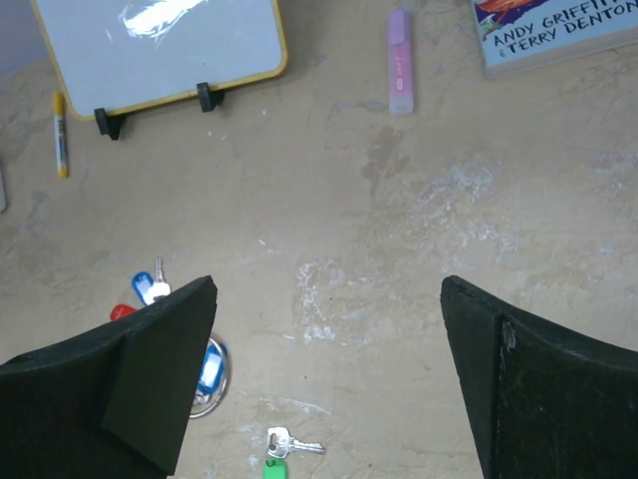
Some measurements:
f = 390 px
How would the fingertips need to move, in m along the camera axes x right, y down, z forward, to reach the green tag? Give x, y, z. -> (-0.044, 0.175, 0.187)
What is the position of the key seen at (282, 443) in m, measured from the camera along the axes x right, y down, z forward? -> (-0.038, 0.175, 0.343)
